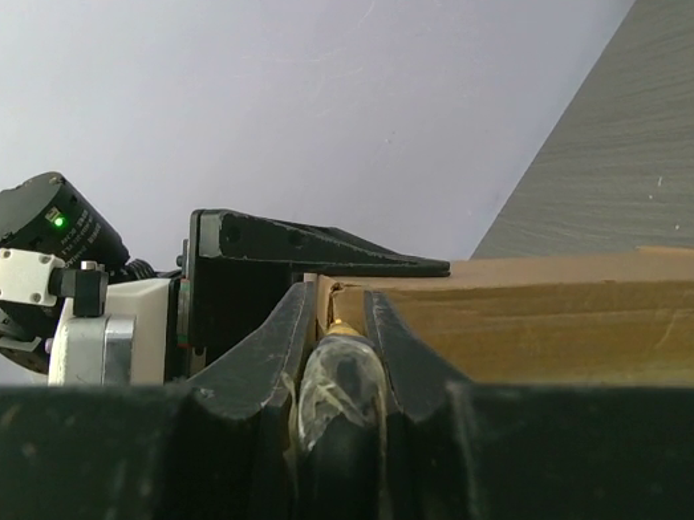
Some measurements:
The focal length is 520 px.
[request] Estimate the camera's range to pixel (114, 76).
[A] 18 cm
[B] 64 cm
[C] 10 cm
[D] 34 cm
[reply] B
[request] What is the distance between the camera and pixel (187, 28)?
[A] 42 cm
[B] 66 cm
[reply] B
[request] Find the distance between pixel (146, 162) and the camera.
[A] 266 cm
[B] 67 cm
[C] 106 cm
[D] 168 cm
[reply] B
[request] 10 cm — is pixel (97, 316) closer than that to the camera?
[A] No
[B] Yes
[reply] A
